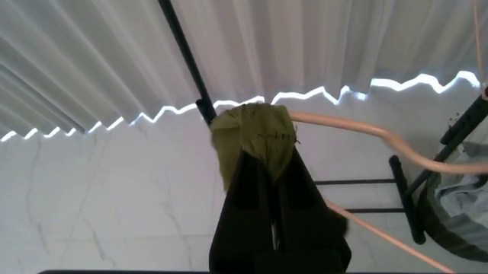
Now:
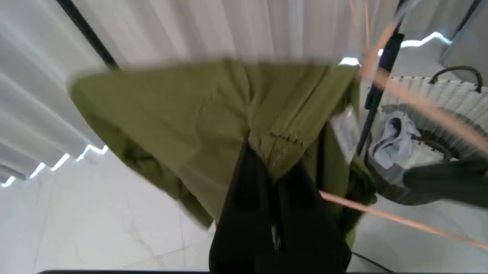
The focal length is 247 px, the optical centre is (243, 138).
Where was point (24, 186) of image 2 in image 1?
[82, 139]
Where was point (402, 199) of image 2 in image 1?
[458, 249]
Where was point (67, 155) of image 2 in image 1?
[121, 118]
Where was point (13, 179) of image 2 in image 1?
[74, 130]
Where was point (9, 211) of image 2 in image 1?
[67, 159]
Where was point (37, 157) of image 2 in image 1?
[97, 116]
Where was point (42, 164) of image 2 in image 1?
[99, 123]
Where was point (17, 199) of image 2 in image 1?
[75, 149]
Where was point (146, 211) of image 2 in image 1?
[182, 189]
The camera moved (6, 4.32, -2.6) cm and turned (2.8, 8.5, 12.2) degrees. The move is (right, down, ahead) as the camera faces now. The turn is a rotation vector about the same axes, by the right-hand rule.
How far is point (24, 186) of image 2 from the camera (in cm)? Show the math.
Same point in image 1: (82, 139)
Lens distortion: small
With the camera's turn undone = (82, 139) rotated by (-2.8, -8.5, -12.2) degrees = (29, 194)
Shift in y = 194 − 186 = 8 px, too small to triangulate
Depth ≈ 153.8 cm
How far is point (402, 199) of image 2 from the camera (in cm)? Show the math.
Same point in image 1: (458, 249)
Lens distortion: small
With the camera's turn undone = (458, 249) rotated by (-2.8, -8.5, -12.2) degrees = (421, 210)
Shift in x = 421 − 402 = 19 px
Pixels from centre = 421 − 243 = 178 px
Depth = (focal length × move right − pixels from centre × move ahead) / shift = (247 × 6 − 178 × (-2.6)) / 19 = (1482 − (-462.8)) / 19 = 1944.8 / 19 = 102.4 cm
